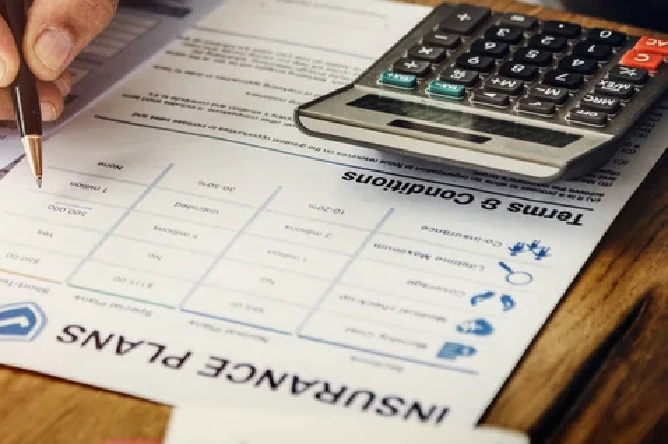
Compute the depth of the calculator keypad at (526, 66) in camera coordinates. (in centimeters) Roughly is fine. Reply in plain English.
Relative to the camera, the calculator keypad at (526, 66) sits at a depth of 68 cm.
